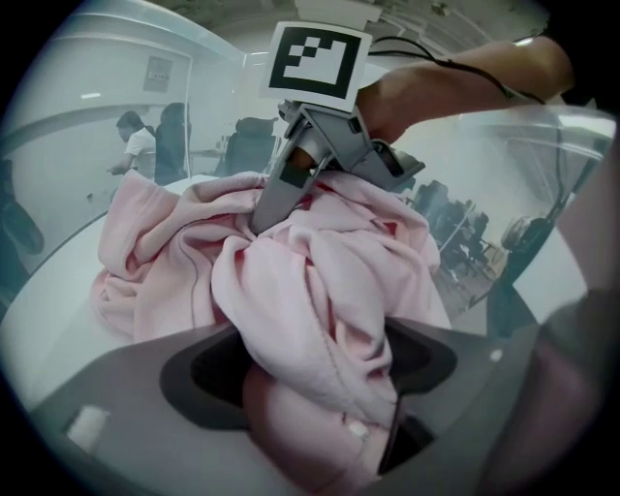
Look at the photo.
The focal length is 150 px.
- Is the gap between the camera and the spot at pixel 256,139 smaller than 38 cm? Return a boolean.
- False
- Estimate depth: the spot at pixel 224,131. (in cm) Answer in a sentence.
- The spot at pixel 224,131 sits about 145.0 cm away.
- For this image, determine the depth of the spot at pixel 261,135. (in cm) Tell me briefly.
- Somewhere near 86.0 cm.
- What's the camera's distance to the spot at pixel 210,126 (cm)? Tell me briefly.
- Somewhere near 147.6 cm.
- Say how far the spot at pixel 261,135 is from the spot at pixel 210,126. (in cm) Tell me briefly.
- approx 159.2 cm
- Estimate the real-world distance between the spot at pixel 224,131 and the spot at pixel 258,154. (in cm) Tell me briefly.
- Somewhere around 128.2 cm.
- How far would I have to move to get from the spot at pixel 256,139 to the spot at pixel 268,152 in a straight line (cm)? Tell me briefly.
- Around 14.5 cm, point to point.
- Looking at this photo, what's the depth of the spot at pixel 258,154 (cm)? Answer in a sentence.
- I'd say 92.6 cm.
